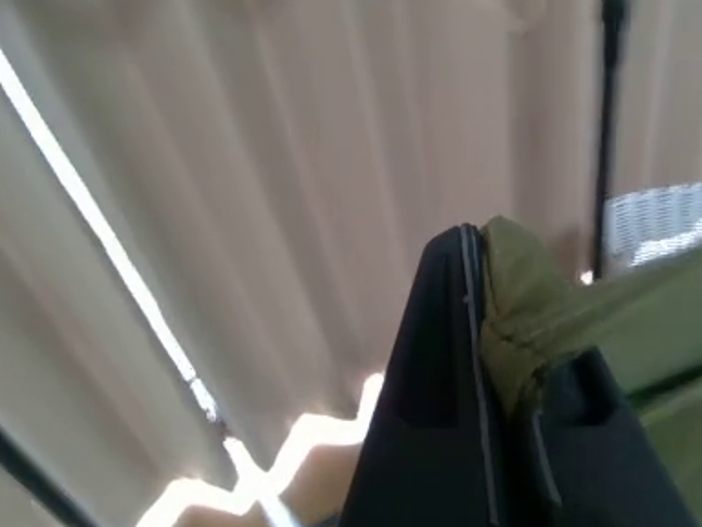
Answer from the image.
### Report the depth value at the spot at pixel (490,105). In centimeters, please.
92 centimeters

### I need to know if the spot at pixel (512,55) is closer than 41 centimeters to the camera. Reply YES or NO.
NO

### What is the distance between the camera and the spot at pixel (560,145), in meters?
1.03 meters

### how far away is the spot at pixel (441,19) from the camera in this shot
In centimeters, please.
82 centimeters

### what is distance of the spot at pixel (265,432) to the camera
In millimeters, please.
1149 millimeters

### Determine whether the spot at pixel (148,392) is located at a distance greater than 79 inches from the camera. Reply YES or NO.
NO

